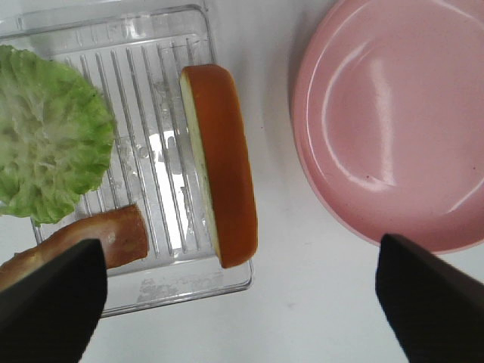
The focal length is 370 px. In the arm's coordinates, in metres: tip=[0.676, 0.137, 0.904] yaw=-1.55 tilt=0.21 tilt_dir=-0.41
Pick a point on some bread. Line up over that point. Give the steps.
Bread: at (222, 193)
Spot straight below the gripper: (230, 222)
Offset right in the image ≈ -0.004 m
Offset up in the image ≈ 0.014 m
Image right, in the arm's axes = (cos(yaw), sin(yaw)) = (cos(-1.55), sin(-1.55)) = (0.021, -1.000)
Image up, in the arm's axes = (-sin(yaw), cos(yaw)) = (1.000, 0.021)
Move = offset right × image right + offset up × image up = -0.004 × (0.021, -1.000) + 0.014 × (1.000, 0.021) = (0.014, 0.004) m
Goal = tip + move = (0.676, 0.137) + (0.014, 0.004) = (0.690, 0.141) m
Length of the move = √(0.014² + 0.004²) = 0.015 m
Lined up before the move (within 0.02 m)? 0.015 < 0.02, so yes
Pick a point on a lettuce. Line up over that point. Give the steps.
Lettuce: at (48, 143)
Spot straight below the gripper: (230, 222)
Offset right in the image ≈ -0.116 m
Offset up in the image ≈ 0.020 m
Image right, in the arm's axes = (cos(yaw), sin(yaw)) = (cos(-1.55), sin(-1.55)) = (0.021, -1.000)
Image up, in the arm's axes = (-sin(yaw), cos(yaw)) = (1.000, 0.021)
Move = offset right × image right + offset up × image up = -0.116 × (0.021, -1.000) + 0.020 × (1.000, 0.021) = (0.018, 0.116) m
Goal = tip + move = (0.676, 0.137) + (0.018, 0.116) = (0.694, 0.253) m
Length of the move = √(0.018² + 0.116²) = 0.117 m
Lined up before the move (within 0.02 m)? 0.117 ≥ 0.02, so no
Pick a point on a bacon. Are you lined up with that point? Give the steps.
Bacon: at (125, 234)
Spot straight below the gripper: (230, 222)
Offset right in the image ≈ -0.070 m
Offset up in the image ≈ -0.051 m
Image right, in the arm's axes = (cos(yaw), sin(yaw)) = (cos(-1.55), sin(-1.55)) = (0.021, -1.000)
Image up, in the arm's axes = (-sin(yaw), cos(yaw)) = (1.000, 0.021)
Move = offset right × image right + offset up × image up = -0.070 × (0.021, -1.000) + (-0.051) × (1.000, 0.021) = (-0.052, 0.069) m
Goal = tip + move = (0.676, 0.137) + (-0.052, 0.069) = (0.624, 0.206) m
Length of the move = √((-0.052)² + 0.069²) = 0.086 m
Lined up (within 0.02 m)? 0.086 ≥ 0.02, so no
